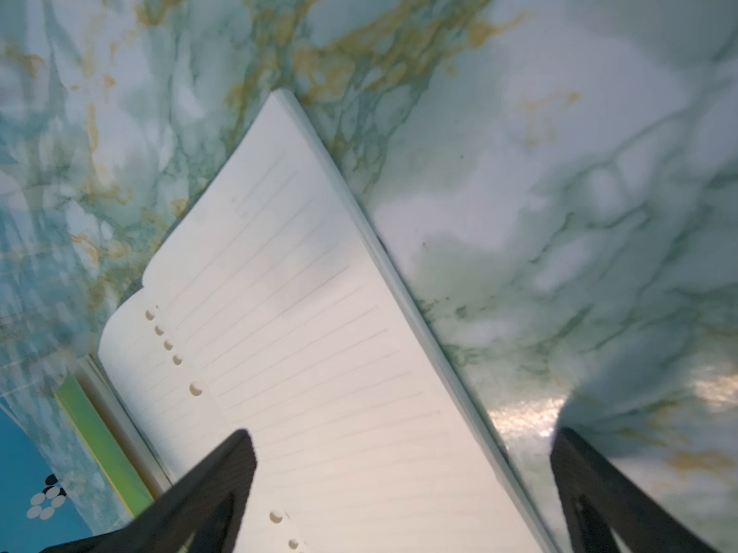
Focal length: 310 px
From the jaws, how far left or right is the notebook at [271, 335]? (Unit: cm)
Left: 5.5 centimeters.

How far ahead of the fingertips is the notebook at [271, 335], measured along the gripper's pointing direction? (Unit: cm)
5.1 centimeters.

